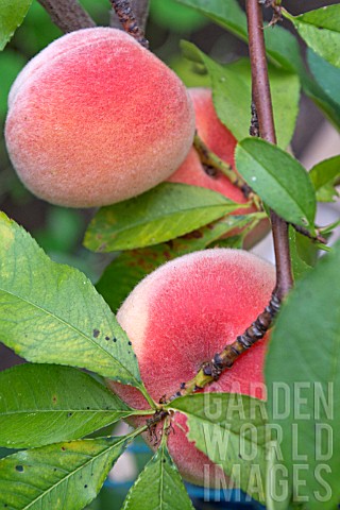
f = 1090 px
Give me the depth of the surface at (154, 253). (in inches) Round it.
That's 17 in.

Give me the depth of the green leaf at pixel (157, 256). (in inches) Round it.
That's 17 in.

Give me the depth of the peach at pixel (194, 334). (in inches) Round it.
That's 14 in.

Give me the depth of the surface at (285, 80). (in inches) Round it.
That's 18 in.

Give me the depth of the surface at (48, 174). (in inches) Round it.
That's 15 in.

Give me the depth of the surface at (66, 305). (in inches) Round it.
That's 13 in.

